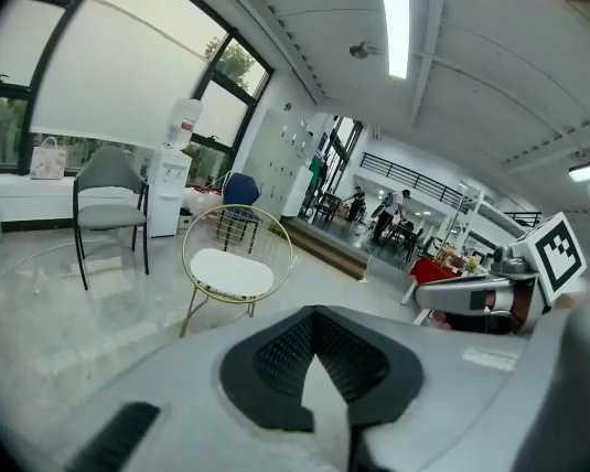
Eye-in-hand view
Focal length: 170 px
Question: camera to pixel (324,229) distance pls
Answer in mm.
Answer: 3460 mm

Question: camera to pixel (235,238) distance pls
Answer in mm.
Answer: 2144 mm

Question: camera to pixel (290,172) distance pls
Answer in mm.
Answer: 2668 mm

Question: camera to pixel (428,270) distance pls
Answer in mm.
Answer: 1600 mm

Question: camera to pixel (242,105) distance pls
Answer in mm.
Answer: 2020 mm

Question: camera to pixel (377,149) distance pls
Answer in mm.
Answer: 5253 mm

